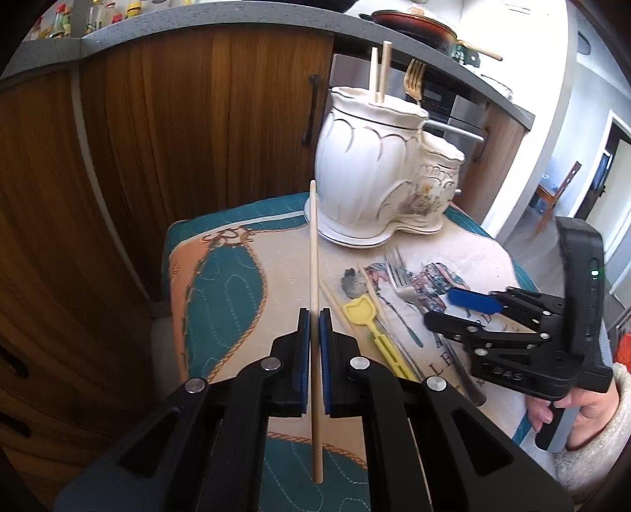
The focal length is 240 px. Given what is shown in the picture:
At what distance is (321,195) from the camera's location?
0.744ft

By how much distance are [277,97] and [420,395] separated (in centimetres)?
46.4

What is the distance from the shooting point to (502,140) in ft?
2.21

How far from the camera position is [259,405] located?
0.06 m

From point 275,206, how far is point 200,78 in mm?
275

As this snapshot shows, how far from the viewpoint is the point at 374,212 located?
20.8cm

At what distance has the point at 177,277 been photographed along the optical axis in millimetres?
203

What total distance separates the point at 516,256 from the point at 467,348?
5.753 ft

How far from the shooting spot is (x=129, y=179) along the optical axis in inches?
13.77

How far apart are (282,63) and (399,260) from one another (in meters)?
0.38

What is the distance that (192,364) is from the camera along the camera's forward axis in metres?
0.15

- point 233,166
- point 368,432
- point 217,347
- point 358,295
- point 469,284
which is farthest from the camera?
point 233,166

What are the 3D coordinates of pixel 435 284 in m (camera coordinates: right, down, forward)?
(0.132, 0.028, 0.236)

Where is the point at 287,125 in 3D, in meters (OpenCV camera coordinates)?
(-0.049, -0.257, 0.416)

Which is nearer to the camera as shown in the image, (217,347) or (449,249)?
(217,347)

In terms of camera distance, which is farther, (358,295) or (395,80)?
(395,80)

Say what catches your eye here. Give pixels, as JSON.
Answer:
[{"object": "pale wooden chopstick", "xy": [313, 256]}]

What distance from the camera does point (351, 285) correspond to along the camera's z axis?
0.712 feet
